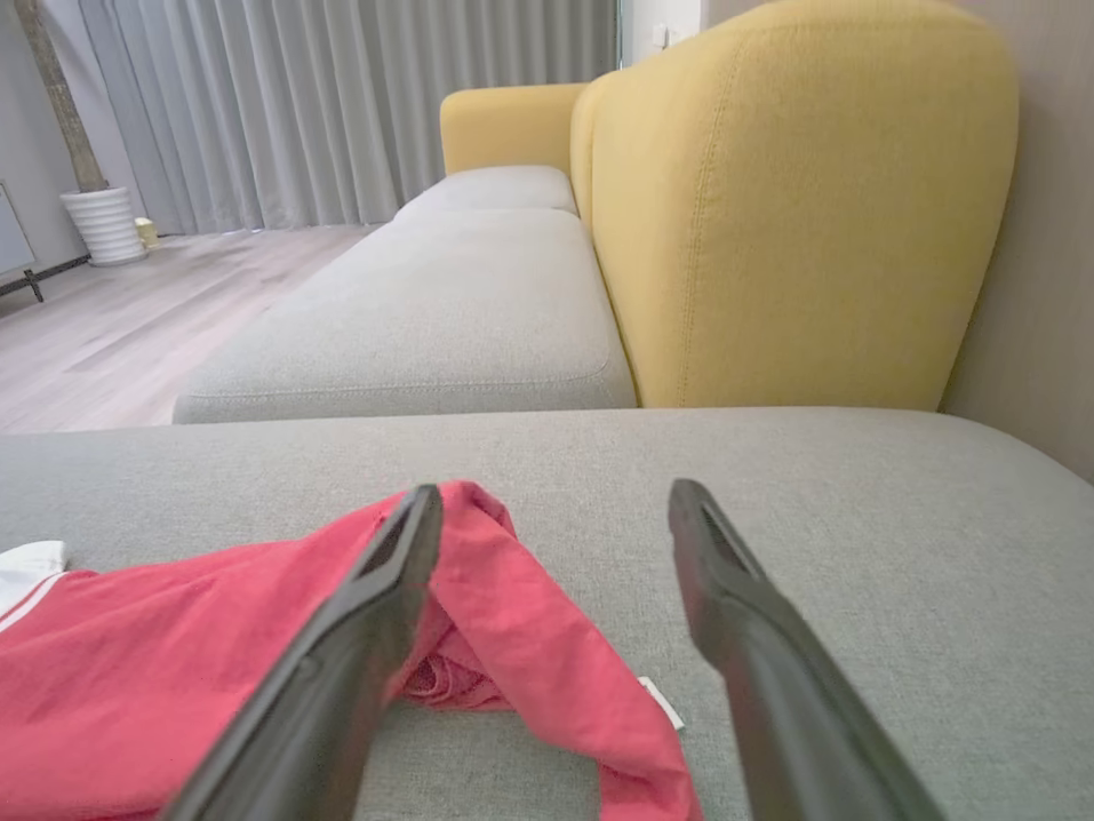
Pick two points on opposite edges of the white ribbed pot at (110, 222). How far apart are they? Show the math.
True size ≈ 28.0 cm
Opposite edges: (80, 233), (133, 215)
Apparent size = √((133 - 80)² + (233 - 215)²) = 56 px
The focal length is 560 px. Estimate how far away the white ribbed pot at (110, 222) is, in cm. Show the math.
Depth = focal length × true size / apparent size = 560 × 28.0 / 56 = 280.0 cm
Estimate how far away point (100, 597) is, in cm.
27.6
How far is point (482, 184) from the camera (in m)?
2.051
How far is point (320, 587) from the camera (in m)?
0.249
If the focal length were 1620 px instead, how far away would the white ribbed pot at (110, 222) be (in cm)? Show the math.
Depth = focal length × true size / apparent size = 1620 × 28.0 / 56 = 810.0 cm
